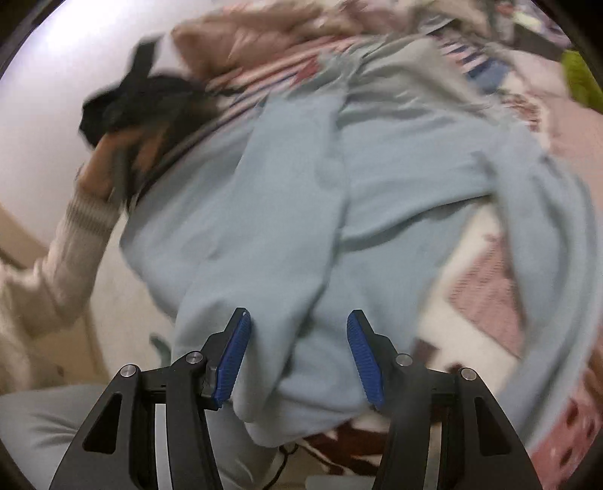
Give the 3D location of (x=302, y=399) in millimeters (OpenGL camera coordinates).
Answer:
(2, -81, -112)

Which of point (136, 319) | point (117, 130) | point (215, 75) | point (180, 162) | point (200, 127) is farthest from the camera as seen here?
point (136, 319)

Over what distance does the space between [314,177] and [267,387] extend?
0.577ft

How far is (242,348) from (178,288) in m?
0.109

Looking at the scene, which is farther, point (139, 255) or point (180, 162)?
point (180, 162)

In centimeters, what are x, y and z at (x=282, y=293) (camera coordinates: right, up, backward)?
(-0.9, -2.3, -14.0)

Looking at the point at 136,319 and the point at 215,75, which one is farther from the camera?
the point at 136,319

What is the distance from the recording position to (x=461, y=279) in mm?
132

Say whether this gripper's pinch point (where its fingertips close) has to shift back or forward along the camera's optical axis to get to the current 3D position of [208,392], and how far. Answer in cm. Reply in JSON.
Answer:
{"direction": "back", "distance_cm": 6.6}

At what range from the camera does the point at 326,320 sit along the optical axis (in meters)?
0.134

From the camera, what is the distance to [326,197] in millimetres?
188

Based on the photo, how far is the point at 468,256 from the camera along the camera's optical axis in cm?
13.8

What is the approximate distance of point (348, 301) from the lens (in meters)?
0.139

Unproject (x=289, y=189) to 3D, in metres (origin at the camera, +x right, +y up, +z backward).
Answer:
(-0.007, 0.059, -0.201)

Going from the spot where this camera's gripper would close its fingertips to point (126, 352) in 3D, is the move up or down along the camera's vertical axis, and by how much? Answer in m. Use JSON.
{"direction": "down", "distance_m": 0.400}

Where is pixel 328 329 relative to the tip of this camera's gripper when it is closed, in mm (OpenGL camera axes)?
(17, -7, -3)

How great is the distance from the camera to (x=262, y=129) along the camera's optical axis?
25.5 cm

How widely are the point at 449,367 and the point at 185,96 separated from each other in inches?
19.64

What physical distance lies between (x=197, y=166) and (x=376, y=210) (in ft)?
0.778

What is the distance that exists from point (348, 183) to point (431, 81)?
0.746ft

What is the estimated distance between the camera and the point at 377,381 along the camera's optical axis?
0.069m

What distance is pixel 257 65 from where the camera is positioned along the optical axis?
1.885 feet

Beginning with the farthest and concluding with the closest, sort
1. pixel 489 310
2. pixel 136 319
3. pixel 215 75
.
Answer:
pixel 136 319, pixel 215 75, pixel 489 310

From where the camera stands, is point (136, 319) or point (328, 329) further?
point (136, 319)

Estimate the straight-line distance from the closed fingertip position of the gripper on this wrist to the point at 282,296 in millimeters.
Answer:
18

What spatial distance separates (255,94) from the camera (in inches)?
15.74

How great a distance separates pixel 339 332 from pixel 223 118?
41.3 cm
